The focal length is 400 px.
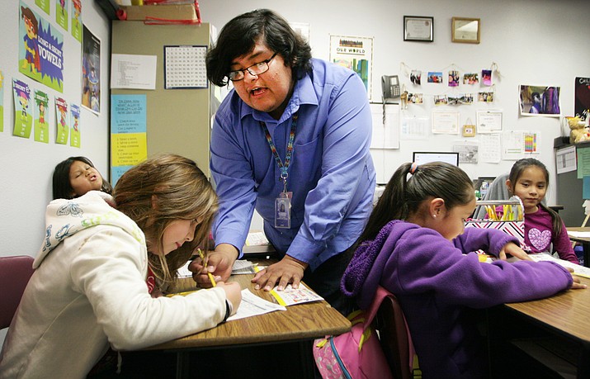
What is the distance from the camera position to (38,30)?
1473mm

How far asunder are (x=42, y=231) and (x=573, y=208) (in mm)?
4526

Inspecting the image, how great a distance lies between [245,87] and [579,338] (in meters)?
1.06

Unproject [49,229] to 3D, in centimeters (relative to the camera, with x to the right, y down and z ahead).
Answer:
(-50, 8, 83)

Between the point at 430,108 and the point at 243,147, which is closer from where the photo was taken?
the point at 243,147

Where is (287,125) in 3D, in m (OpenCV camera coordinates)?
(-0.03, -0.23, 1.42)

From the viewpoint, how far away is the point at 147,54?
2.38 metres

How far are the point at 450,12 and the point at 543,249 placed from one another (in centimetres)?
289

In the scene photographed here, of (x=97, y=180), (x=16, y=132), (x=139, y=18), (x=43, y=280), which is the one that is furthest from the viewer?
(x=139, y=18)

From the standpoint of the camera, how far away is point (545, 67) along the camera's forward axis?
13.9 ft

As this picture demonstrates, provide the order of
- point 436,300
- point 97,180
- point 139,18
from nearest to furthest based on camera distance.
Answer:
point 436,300, point 97,180, point 139,18

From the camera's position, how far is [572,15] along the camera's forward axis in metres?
4.23

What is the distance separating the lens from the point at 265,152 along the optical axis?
1.47m

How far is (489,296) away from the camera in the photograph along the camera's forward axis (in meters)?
1.01

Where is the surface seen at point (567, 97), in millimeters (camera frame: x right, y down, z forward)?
(2892, -982, 4293)

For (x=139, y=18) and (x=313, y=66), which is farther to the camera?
(x=139, y=18)

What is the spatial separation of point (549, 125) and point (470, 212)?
12.1ft

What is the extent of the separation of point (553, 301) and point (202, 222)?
94 centimetres

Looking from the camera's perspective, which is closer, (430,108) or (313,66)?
(313,66)

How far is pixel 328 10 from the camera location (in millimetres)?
3914

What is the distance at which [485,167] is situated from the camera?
4.15m

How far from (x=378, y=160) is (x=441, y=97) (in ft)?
3.01

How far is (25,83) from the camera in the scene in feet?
4.56
